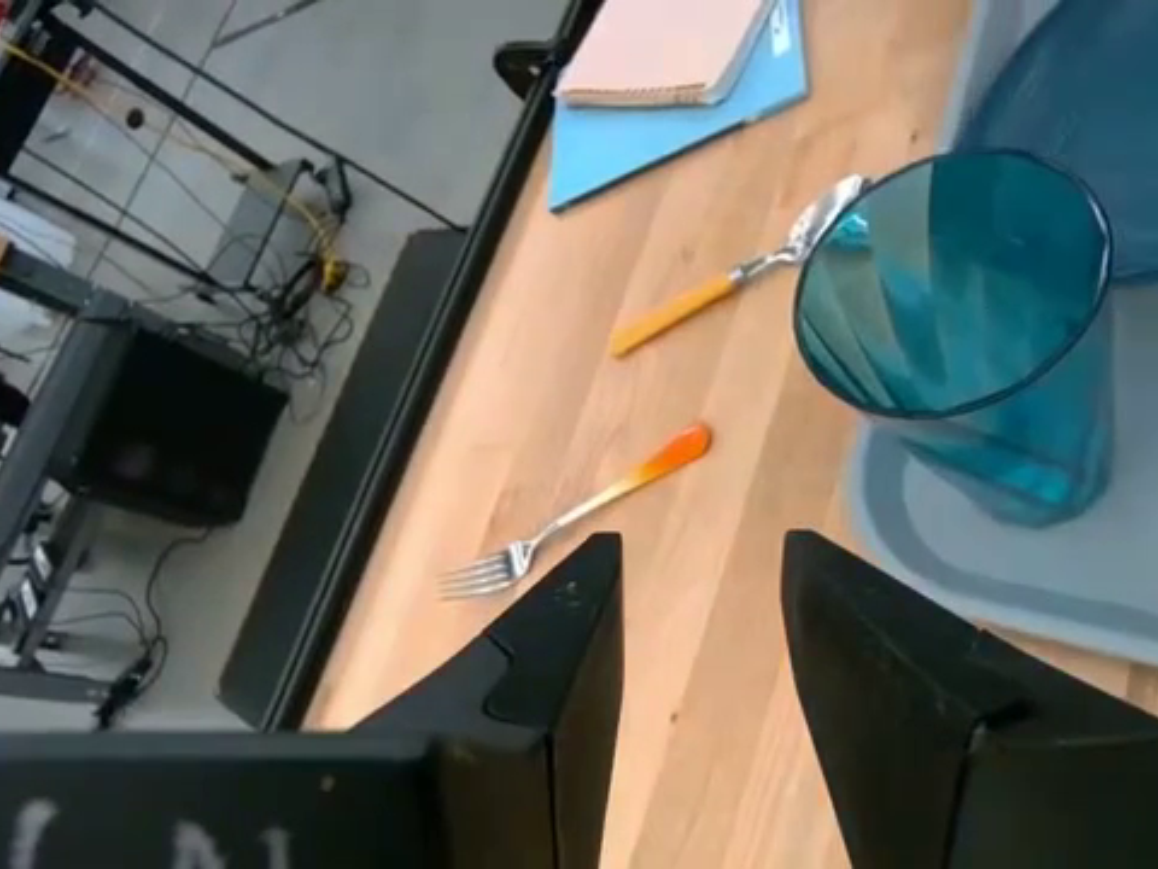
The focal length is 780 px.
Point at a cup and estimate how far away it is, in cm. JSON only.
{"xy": [954, 312], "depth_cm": 29.4}
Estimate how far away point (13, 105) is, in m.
2.548
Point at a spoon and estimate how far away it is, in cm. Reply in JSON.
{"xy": [638, 329], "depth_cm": 51.8}
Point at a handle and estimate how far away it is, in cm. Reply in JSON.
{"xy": [712, 290], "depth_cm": 49.0}
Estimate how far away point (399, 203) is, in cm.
261.4
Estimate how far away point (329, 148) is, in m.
2.991
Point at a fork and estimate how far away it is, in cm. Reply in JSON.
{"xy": [493, 575], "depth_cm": 51.6}
